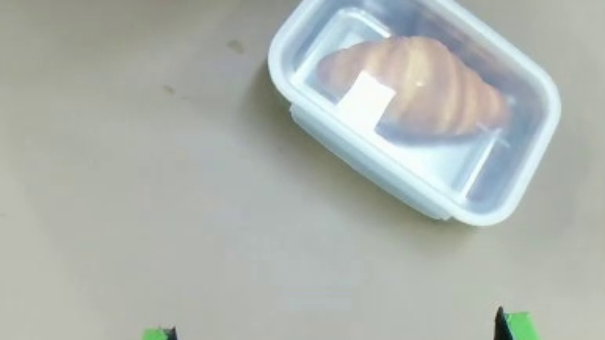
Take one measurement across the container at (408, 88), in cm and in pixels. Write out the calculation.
Actual size ~ 19.4 cm
Opposite edges: (299, 5), (529, 179)
Size in pixels = sqrt((529 - 299)**2 + (179 - 5)**2) = 288 px
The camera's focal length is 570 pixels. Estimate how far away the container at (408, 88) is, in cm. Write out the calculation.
Distance = focal length * actual size / size in pixels = 570 * 19.4 / 288 = 38.4 cm
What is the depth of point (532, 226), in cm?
42.6
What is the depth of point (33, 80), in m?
0.372
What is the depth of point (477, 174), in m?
0.426
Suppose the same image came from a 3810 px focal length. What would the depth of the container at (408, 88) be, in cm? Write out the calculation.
Distance = focal length * actual size / size in pixels = 3810 * 19.4 / 288 = 256.6 cm
